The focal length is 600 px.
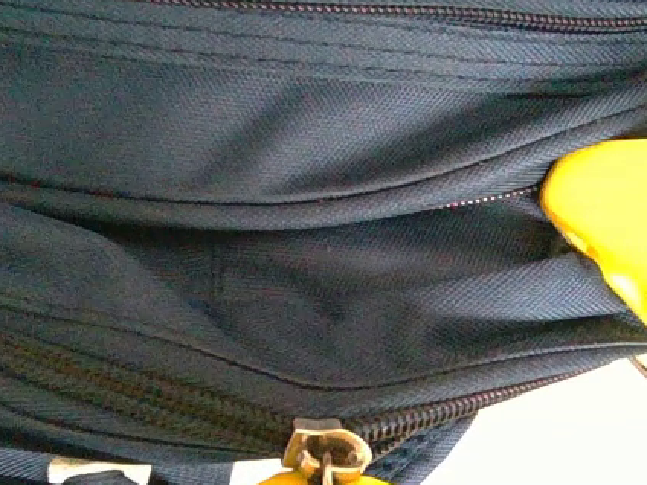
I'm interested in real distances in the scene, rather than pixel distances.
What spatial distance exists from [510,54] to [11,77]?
0.092 metres

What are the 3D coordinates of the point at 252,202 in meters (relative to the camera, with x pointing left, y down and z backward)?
(0.014, -0.008, -0.119)

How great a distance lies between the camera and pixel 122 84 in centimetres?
10.9

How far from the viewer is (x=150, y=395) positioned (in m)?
0.109

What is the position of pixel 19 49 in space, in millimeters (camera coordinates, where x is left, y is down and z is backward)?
(53, -34, -105)

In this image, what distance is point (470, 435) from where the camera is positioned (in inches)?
9.85

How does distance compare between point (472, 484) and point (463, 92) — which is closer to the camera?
point (463, 92)

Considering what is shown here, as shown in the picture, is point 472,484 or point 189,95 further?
point 472,484

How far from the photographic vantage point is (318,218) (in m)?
0.119

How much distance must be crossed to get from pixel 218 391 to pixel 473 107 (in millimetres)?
75

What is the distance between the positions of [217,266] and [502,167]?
0.202 ft

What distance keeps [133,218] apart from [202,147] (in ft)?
0.064

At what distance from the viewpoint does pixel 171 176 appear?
4.56 inches

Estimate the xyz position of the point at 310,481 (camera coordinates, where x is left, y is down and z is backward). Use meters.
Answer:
(0.002, 0.035, -0.085)

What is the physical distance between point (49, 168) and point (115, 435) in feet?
0.172

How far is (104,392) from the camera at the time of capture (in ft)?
0.354

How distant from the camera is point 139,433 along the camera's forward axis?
10.9 centimetres

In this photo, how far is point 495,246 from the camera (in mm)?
129

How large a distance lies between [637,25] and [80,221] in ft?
0.379

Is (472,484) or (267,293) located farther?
(472,484)

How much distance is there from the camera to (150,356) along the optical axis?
11.1cm
